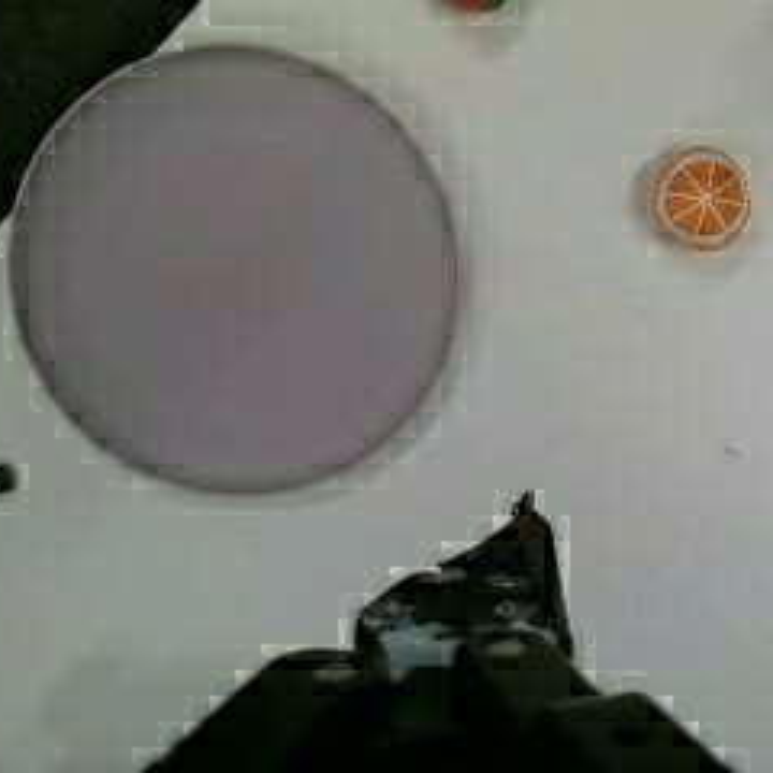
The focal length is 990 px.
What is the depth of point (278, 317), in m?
0.495
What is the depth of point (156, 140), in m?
0.482
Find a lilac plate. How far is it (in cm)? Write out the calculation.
Position in the image: (233, 268)
Edge pixels: (233, 46), (233, 491)
Size in pixels = 491 - 46 = 445 px
Physical size ~ 21.8 cm
Distance = focal length * physical size / size in pixels = 990 * 21.8 / 445 = 48.5 cm
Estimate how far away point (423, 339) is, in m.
0.500
